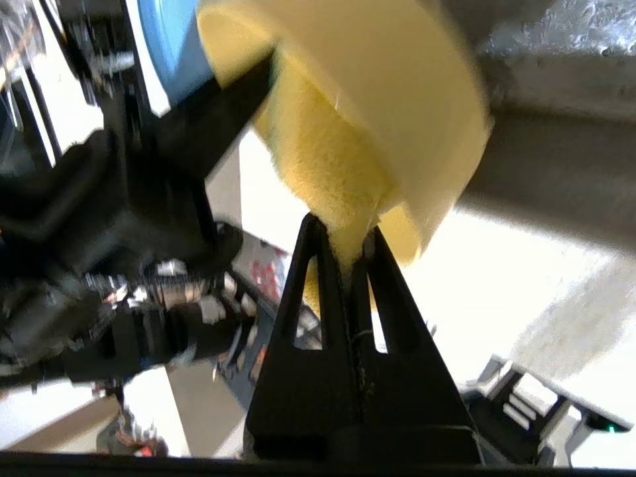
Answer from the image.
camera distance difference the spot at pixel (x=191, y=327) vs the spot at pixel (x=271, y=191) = 11.4 cm.
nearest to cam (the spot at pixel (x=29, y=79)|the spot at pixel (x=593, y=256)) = The spot at pixel (x=593, y=256).
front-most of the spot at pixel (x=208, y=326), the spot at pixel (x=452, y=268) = The spot at pixel (x=452, y=268).
